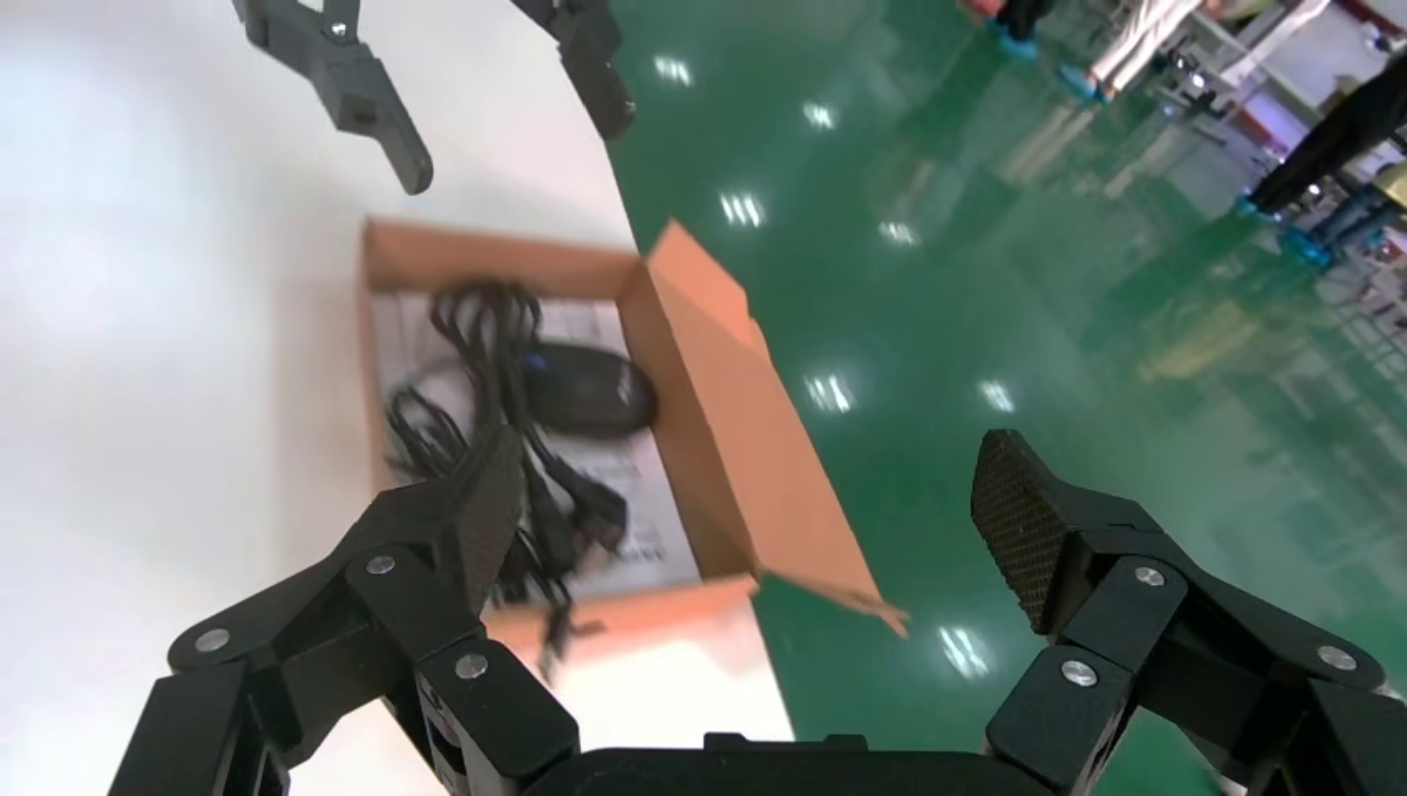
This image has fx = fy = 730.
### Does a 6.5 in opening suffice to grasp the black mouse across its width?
Yes.

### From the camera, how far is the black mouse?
Somewhere near 16.7 in.

